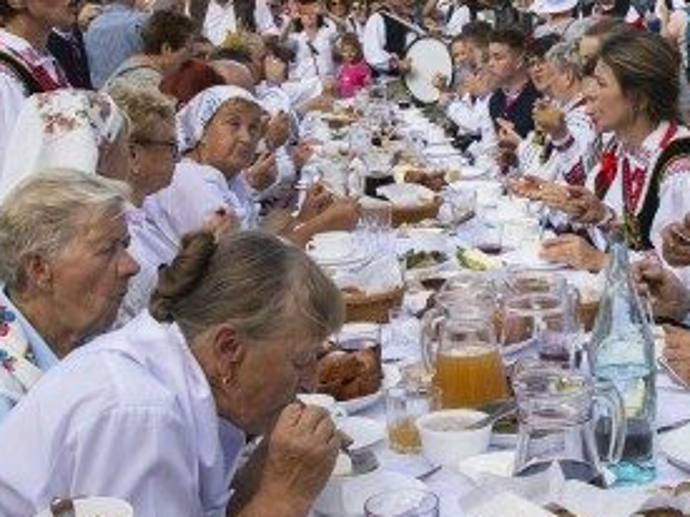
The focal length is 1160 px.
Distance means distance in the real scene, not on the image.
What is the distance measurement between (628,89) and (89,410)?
129 inches

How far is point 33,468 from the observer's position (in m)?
2.18

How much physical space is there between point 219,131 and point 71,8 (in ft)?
2.76

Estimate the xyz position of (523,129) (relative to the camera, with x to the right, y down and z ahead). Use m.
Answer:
(1.29, -0.93, 8.31)

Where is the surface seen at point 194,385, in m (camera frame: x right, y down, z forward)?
(-0.28, 0.24, 2.31)

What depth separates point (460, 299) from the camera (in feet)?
10.3

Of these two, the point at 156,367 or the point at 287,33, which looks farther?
the point at 287,33

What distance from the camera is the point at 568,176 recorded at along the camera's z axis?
6.56 meters

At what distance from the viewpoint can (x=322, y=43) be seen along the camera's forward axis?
14.6 meters

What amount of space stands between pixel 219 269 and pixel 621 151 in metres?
3.18

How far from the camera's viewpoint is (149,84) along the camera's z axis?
15.5ft

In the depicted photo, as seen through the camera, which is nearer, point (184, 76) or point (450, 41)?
point (184, 76)

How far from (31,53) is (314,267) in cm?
301

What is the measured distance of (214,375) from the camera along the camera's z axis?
2.37 metres

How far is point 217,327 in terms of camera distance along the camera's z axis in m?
2.35

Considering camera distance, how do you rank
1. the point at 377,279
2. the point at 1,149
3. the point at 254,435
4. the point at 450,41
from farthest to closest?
the point at 450,41 > the point at 1,149 > the point at 377,279 > the point at 254,435

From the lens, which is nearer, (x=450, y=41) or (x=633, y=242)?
(x=633, y=242)

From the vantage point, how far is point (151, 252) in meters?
4.45

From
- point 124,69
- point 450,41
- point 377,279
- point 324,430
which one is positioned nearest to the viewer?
point 324,430

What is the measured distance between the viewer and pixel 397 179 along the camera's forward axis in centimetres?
674

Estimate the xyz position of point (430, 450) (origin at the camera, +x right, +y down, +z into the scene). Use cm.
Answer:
(19, 43, 264)

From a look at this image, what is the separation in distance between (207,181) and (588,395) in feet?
10.5

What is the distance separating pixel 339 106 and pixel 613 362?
833 cm
